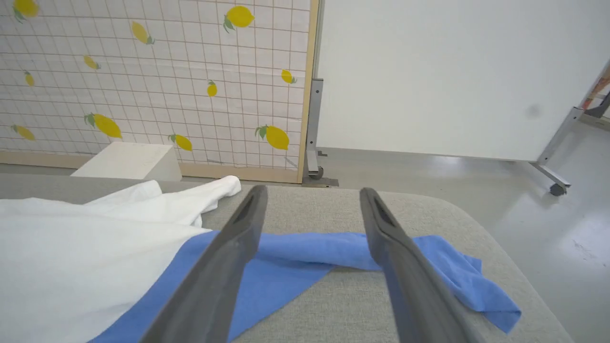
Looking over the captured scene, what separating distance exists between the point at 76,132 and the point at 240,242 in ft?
3.56

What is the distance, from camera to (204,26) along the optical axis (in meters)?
0.63

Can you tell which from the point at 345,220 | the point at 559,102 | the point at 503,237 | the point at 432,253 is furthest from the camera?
the point at 559,102

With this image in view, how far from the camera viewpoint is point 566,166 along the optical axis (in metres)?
1.20

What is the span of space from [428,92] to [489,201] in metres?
0.52

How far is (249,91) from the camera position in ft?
2.41

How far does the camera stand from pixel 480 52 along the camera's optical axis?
0.83 meters

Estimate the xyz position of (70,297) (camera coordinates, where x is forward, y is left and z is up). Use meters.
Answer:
(0.197, 0.208, -0.112)

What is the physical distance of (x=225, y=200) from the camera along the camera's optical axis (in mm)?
336

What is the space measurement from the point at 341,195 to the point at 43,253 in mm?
358

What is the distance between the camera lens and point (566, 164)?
3.994 feet

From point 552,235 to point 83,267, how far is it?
4.232 ft

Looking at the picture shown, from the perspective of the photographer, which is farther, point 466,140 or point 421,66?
point 466,140

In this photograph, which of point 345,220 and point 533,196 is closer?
point 345,220

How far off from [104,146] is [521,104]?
1.64 metres

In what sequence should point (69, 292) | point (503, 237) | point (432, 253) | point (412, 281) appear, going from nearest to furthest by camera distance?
point (412, 281), point (69, 292), point (432, 253), point (503, 237)

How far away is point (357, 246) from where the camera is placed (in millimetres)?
238

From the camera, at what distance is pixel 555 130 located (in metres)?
1.01

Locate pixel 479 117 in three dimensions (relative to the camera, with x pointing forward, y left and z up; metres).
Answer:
(0.980, -0.737, 0.229)

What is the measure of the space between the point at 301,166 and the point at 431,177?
0.62m

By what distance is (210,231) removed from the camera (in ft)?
0.82

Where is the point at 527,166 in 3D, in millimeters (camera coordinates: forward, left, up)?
(1210, -1176, 30)
